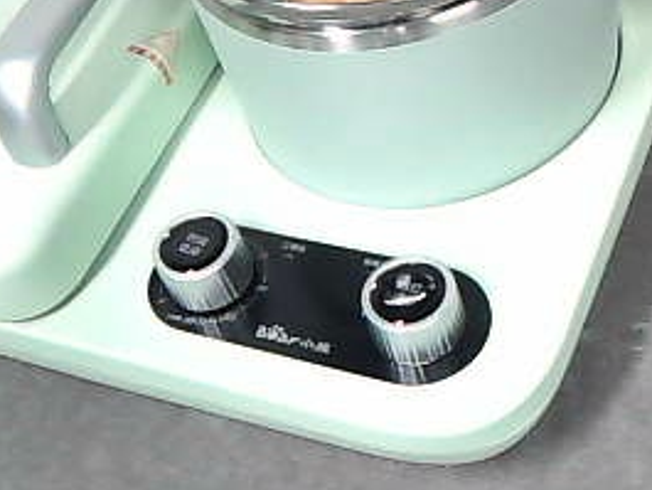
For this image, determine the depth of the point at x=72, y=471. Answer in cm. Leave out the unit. 45.1
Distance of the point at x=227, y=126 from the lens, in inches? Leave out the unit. 18.7
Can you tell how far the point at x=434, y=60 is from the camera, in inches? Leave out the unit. 14.5
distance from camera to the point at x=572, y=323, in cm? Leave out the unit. 37.8
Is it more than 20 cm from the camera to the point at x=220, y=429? Yes.
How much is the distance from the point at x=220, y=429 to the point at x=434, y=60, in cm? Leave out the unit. 17.4
